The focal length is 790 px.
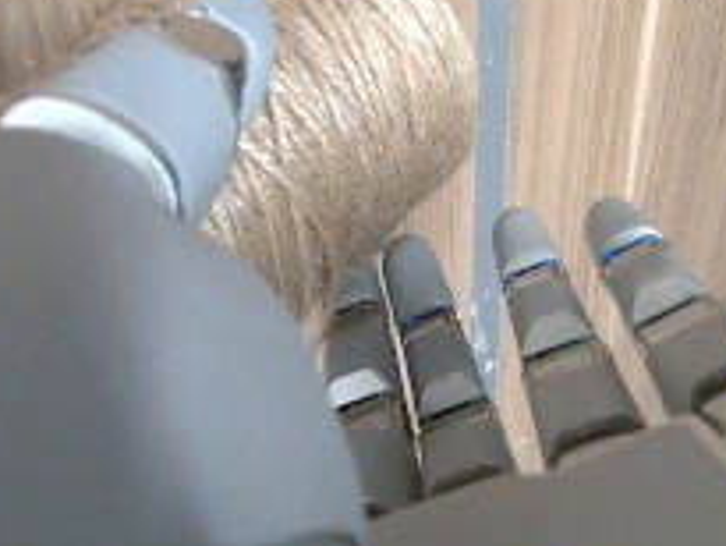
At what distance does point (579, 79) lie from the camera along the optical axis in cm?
30.8

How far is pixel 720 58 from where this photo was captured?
0.378 metres

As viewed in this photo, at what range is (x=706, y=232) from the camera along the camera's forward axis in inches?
17.09

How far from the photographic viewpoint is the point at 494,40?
0.877 ft

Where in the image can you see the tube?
(348, 62)

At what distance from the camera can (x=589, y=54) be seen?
1.008 ft

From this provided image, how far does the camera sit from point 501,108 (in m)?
0.281

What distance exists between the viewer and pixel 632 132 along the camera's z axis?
0.346 metres
